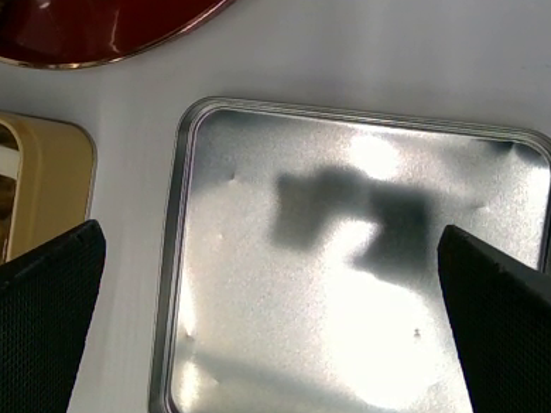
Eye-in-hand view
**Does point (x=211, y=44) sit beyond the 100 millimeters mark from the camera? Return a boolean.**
True

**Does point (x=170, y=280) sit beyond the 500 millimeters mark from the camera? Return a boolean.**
False

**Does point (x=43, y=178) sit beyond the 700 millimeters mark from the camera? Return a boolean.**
False

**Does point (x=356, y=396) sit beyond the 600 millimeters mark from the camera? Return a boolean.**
False

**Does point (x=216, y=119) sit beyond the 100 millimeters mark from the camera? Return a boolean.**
True

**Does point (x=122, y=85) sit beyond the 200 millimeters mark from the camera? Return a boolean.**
True

